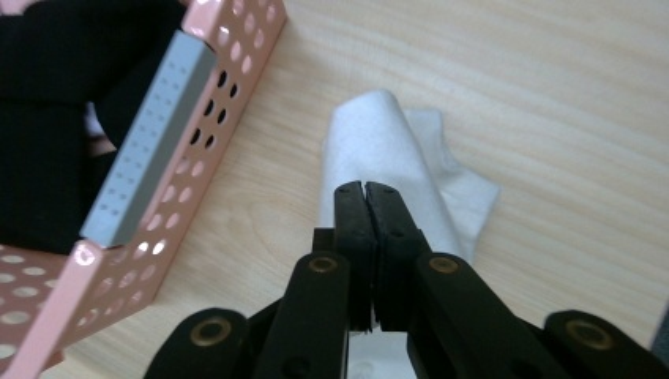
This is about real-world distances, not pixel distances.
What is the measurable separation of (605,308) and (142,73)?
0.28m

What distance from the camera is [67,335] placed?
0.388 feet

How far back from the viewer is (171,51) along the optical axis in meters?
0.12

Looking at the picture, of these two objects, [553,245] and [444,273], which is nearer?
[444,273]

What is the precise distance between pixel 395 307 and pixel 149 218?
124mm

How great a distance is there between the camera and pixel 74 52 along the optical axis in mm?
179

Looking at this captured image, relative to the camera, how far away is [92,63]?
0.601ft

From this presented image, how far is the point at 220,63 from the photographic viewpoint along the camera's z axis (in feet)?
0.49

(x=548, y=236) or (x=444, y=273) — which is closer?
(x=444, y=273)

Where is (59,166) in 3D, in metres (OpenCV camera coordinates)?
(-0.148, -0.012, 0.184)

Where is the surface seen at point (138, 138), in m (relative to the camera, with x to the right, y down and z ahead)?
(-0.066, -0.017, 0.115)

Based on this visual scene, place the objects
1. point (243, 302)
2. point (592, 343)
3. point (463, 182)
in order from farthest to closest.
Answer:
point (243, 302) > point (463, 182) > point (592, 343)

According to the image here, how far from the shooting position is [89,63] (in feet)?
0.60

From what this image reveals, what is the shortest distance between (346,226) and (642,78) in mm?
193

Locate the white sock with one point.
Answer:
[395, 169]

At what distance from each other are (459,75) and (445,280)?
152mm

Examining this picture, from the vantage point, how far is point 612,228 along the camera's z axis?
173 mm

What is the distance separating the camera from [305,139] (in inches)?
7.64
